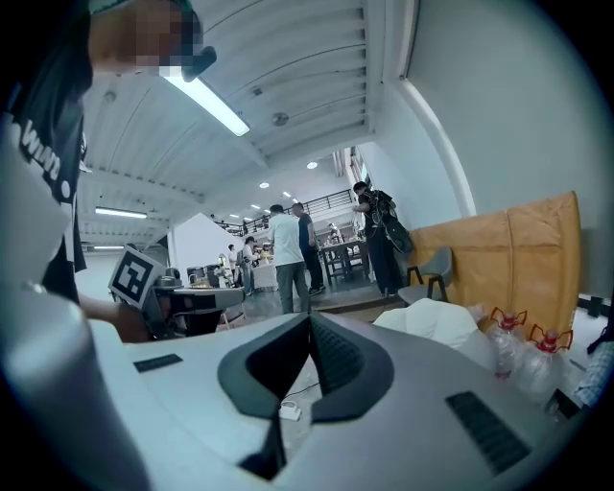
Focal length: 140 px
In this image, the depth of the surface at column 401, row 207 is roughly 6.2 feet.
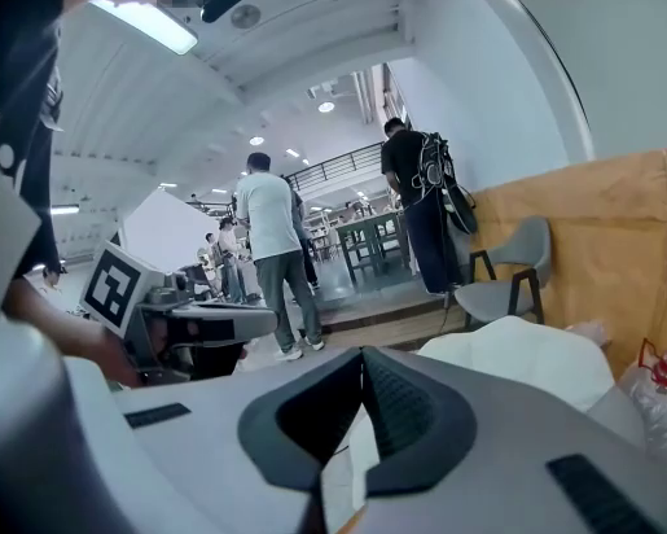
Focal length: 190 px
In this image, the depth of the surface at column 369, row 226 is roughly 7.8 feet.
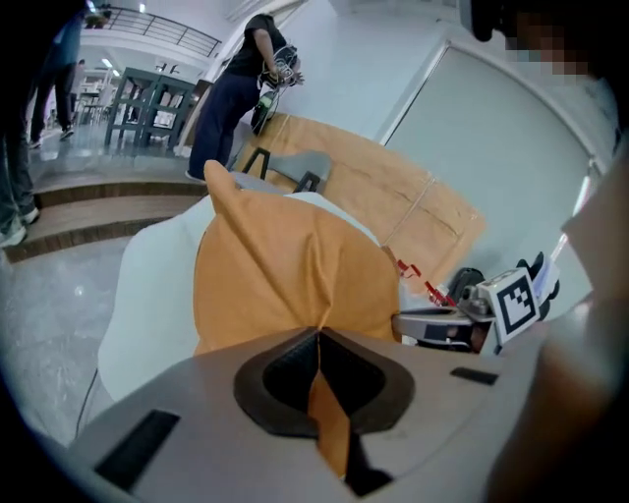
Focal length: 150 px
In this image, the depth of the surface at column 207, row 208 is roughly 1.0 feet.
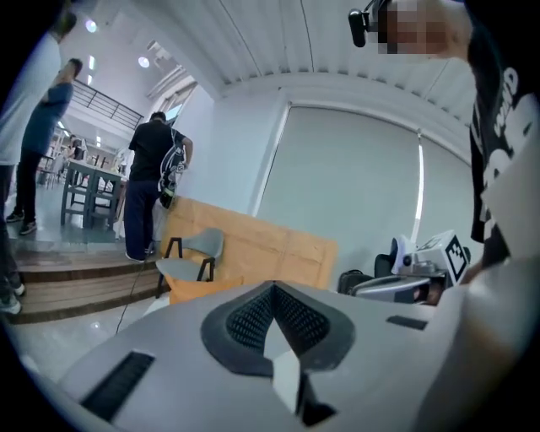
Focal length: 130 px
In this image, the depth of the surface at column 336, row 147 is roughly 3.9 feet.
